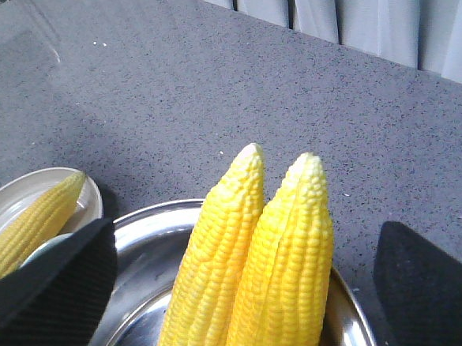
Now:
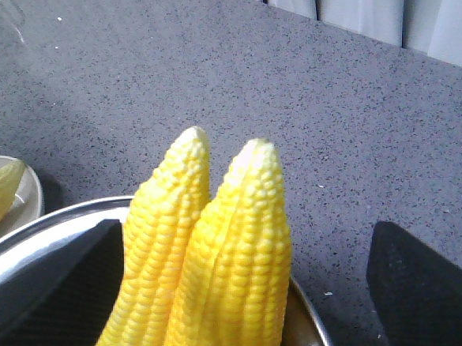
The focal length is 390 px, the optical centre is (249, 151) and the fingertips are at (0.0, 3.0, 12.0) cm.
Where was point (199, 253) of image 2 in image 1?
[265, 238]
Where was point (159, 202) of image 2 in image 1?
[228, 201]
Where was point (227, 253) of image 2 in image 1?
[287, 237]
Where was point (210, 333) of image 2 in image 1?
[274, 300]
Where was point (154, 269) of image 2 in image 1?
[224, 254]
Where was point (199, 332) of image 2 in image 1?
[265, 299]
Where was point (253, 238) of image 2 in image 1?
[306, 226]
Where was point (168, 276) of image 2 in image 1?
[235, 259]
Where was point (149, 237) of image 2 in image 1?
[221, 228]
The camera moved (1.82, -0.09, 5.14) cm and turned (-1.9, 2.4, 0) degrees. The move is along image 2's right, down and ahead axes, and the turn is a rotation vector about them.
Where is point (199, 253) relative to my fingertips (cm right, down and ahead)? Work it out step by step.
Same point in image 1: (265, 238)
Lens distortion: small
Corrected for the turn = (265, 238) rotated by (1.9, -2.4, 0) degrees = (249, 224)
Shift in x = 249 - 199 = 50 px
Pixels from centre = 249 - 249 = 0 px
Depth = (focal length * move right - pixels from centre * move ahead) / shift = (390 * 1.82 - 0 * 5.14) / 50 = (709.8 - 0) / 50 = 709.8 / 50 = 14.2 cm
Right of the camera = (x - centre x) * depth / focal length = (199 - 249) * 14.2 / 390 = -1.8 cm
Down from the camera = (y - centre y) * depth / focal length = (253 - 151) * 14.2 / 390 = 3.7 cm
From the fingertips = (right, down, depth) - fingertips = (-1.8, 3.7, 14.2) - (0.0, 3.0, 12.0) = (-1.8, 0.7, 2.2) cm
Is that point where the fingertips would close? no
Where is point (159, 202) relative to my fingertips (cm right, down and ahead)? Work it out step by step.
Same point in image 1: (228, 201)
Lens distortion: small
Corrected for the turn = (228, 201) rotated by (1.9, -2.4, 0) degrees = (212, 188)
Shift in x = 212 - 159 = 53 px
Pixels from centre = 212 - 249 = -37 px
Depth = (focal length * move right - pixels from centre * move ahead) / shift = (390 * 1.82 - (-37) * 5.14) / 53 = (709.8 - (-190.18)) / 53 = 899.98 / 53 = 17.0 cm
Right of the camera = (x - centre x) * depth / focal length = (159 - 249) * 17.0 / 390 = -3.9 cm
Down from the camera = (y - centre y) * depth / focal length = (202 - 151) * 17.0 / 390 = 2.2 cm
From the fingertips = (right, down, depth) - fingertips = (-3.9, 2.2, 17.0) - (0.0, 3.0, 12.0) = (-3.9, -0.8, 5.0) cm
Is that point where the fingertips would close? no
